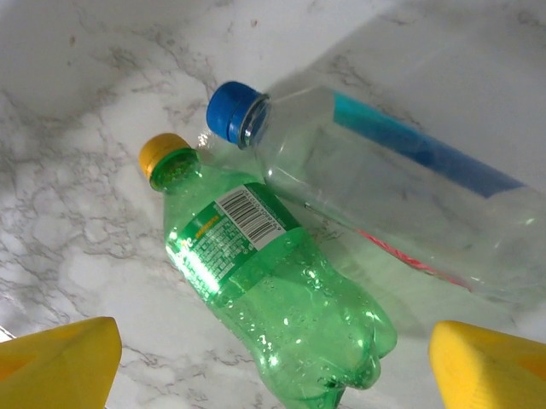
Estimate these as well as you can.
- Which is nearer the left edge of the frame, the green bottle at x=316, y=334 or the yellow cap at x=164, y=144?
= the yellow cap
- Suppose this photo were printed on window glass so it reads correctly from indoors. Seen from indoors, is the green bottle at x=316, y=334 to the left or right of the yellow cap at x=164, y=144?
= right
- Of the blue cap at x=230, y=104 or the blue-capped bottle at x=336, y=157, which one would someone be wrong to call the one on the right in this photo?
= the blue cap
